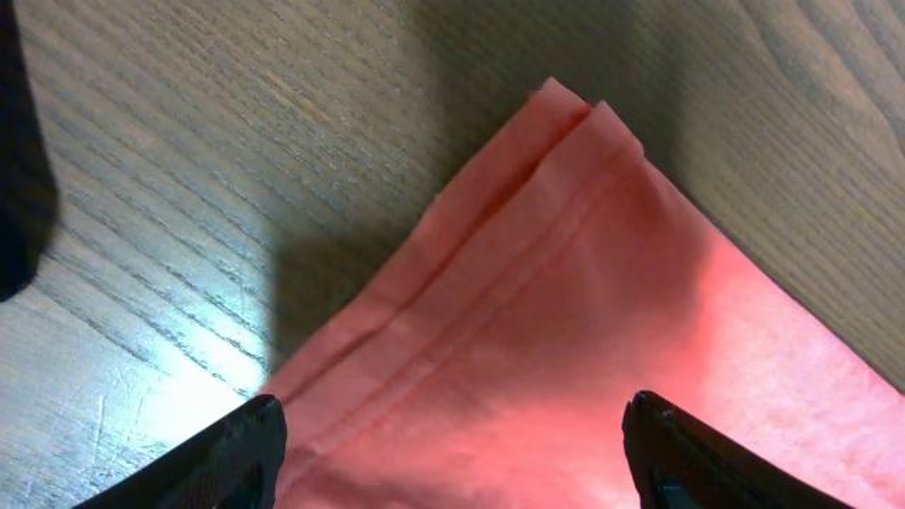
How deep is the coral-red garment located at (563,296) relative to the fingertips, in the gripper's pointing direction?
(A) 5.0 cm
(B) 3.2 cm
(A) 5.0 cm
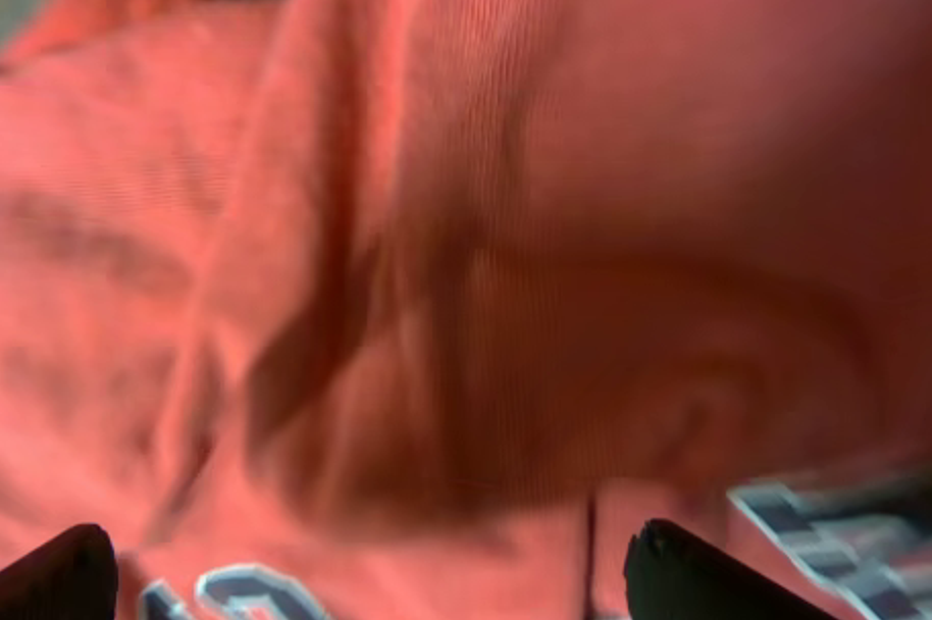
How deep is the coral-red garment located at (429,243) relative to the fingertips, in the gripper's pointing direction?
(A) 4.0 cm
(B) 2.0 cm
(B) 2.0 cm
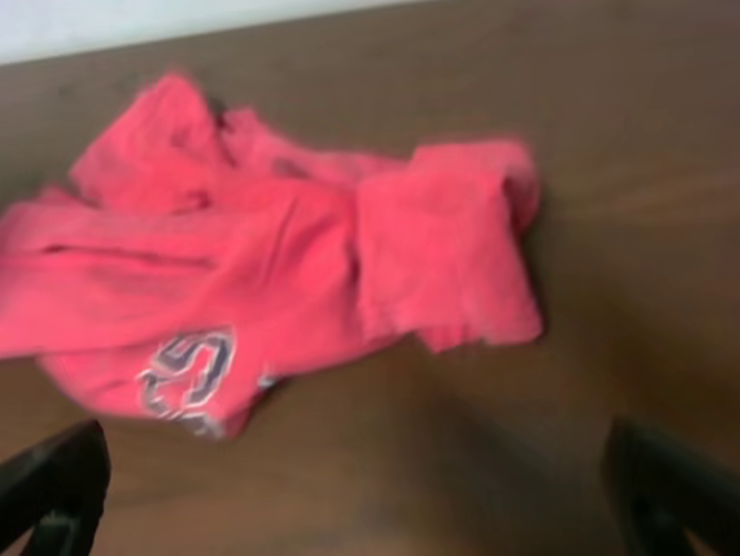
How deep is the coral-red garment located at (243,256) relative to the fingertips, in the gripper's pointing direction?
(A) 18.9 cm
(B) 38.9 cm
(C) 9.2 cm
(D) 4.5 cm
(A) 18.9 cm
